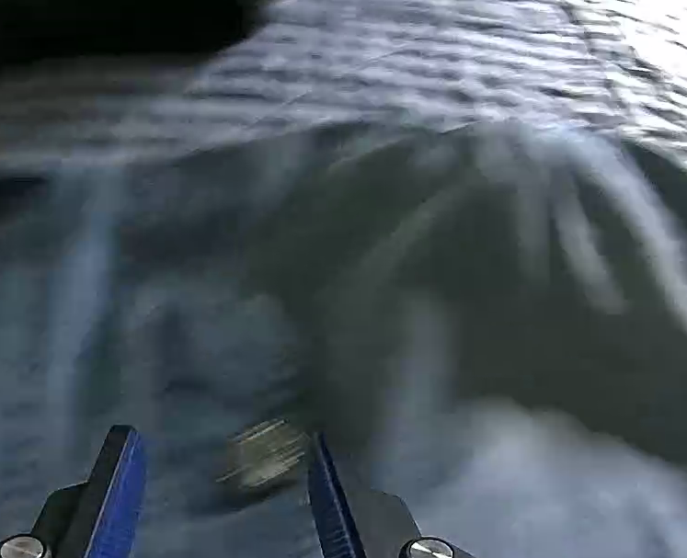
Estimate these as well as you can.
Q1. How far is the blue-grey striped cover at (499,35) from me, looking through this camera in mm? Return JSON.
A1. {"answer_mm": 364}

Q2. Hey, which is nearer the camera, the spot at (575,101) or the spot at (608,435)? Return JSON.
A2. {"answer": "spot at (608,435)"}

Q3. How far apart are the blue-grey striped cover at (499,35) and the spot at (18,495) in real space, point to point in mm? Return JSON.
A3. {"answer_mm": 385}

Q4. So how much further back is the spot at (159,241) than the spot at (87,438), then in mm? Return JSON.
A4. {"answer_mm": 40}

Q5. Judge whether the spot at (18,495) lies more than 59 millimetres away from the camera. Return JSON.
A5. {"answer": true}

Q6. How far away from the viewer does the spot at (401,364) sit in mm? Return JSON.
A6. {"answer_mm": 171}

